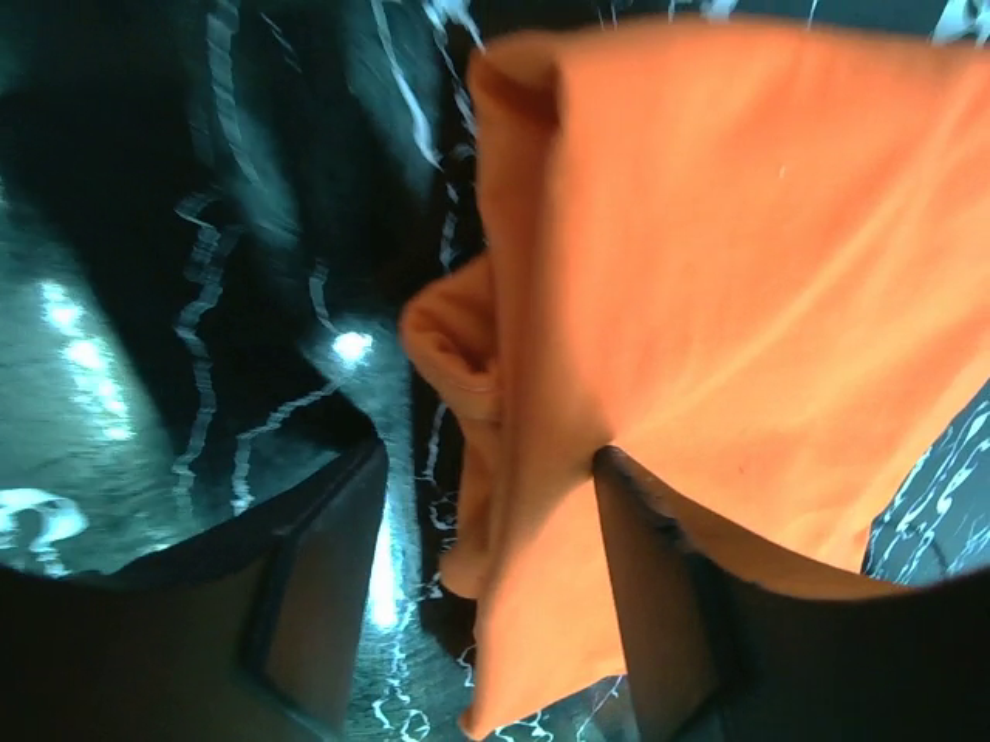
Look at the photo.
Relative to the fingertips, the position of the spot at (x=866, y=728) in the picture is lower.
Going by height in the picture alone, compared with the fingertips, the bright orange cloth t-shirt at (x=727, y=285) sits higher.
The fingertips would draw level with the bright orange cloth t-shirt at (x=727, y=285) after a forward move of 3.3 cm.
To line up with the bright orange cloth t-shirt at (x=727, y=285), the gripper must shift right.
